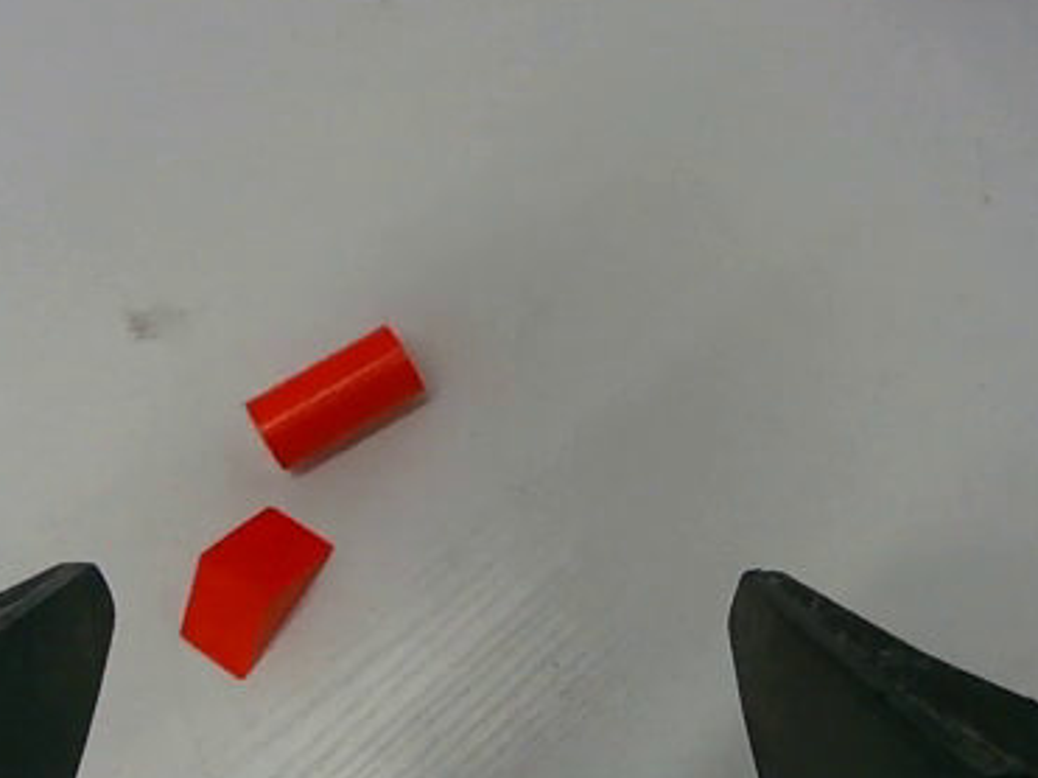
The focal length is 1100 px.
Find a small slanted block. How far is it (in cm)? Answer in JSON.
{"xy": [256, 569], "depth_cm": 31.3}
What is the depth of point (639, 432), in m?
0.34
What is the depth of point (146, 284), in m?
0.36
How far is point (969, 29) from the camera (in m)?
0.36
